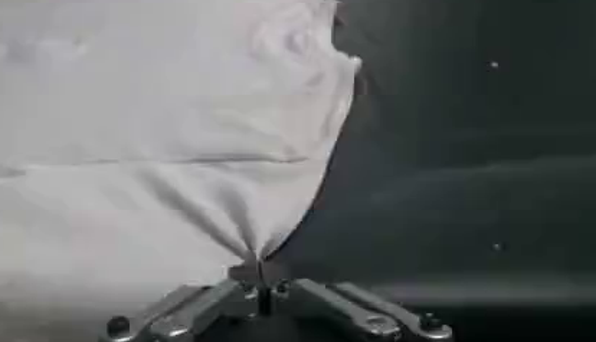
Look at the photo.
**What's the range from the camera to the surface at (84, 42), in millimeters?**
I'd estimate 406mm.

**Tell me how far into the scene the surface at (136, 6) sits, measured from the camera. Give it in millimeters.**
Around 477mm.

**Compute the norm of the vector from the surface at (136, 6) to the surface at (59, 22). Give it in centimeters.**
Roughly 8.1cm.

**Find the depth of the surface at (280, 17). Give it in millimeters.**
About 458mm from the camera.

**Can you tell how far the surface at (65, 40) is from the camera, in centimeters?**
Approximately 40.7cm.

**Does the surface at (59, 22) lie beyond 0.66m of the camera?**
No.

